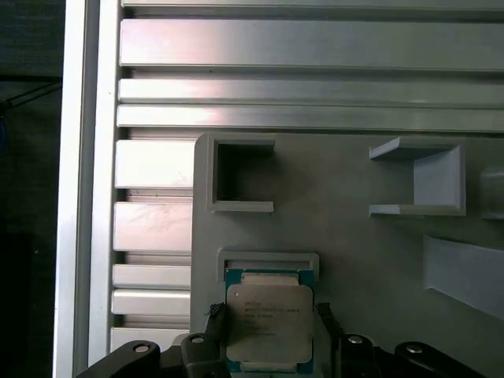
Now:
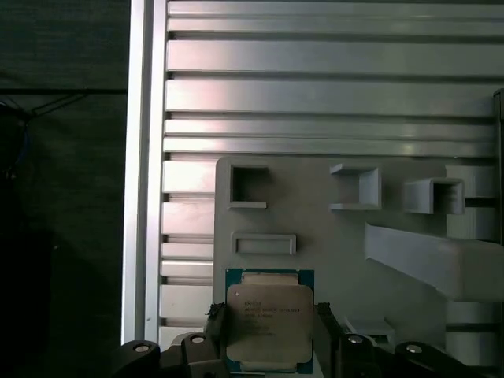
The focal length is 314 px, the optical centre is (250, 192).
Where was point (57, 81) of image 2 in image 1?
[38, 70]
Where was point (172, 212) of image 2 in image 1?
[131, 217]
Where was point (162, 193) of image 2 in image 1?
[115, 188]
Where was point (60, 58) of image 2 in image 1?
[41, 45]
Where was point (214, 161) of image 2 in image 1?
[193, 140]
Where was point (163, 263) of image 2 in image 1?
[115, 295]
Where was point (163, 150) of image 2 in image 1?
[117, 124]
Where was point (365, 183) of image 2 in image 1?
[427, 174]
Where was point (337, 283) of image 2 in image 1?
[381, 328]
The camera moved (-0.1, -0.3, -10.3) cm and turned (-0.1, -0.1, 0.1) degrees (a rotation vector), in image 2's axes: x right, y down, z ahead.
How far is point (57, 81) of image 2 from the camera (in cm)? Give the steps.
Match in image 1: (38, 70)
Lens distortion: small
Corrected for the turn = (38, 70) rotated by (0.1, 0.1, -0.1) degrees = (38, 70)
Parallax in x = 38 − 57 = -19 px
Pixels from centre = 38 − 250 = -212 px
Depth = (focal length × move right − pixels from centre × move ahead) ÷ parallax = (314 × (-0.1) − (-212) × (-10.3)) ÷ (-19) = (-31.4 − 2183.6) ÷ (-19) = -2215 ÷ (-19) = 116.6 cm
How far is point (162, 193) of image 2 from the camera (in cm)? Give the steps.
Match in image 1: (115, 188)
Lens distortion: small
Corrected for the turn = (115, 188) rotated by (0.1, 0.1, -0.1) degrees = (116, 188)
Parallax in x = 116 − 162 = -46 px
Pixels from centre = 116 − 250 = -134 px
Depth = (focal length × move right − pixels from centre × move ahead) ÷ parallax = (314 × (-0.1) − (-134) × (-10.3)) ÷ (-46) = (-31.4 − 1380.2) ÷ (-46) = -1411.6 ÷ (-46) = 30.7 cm
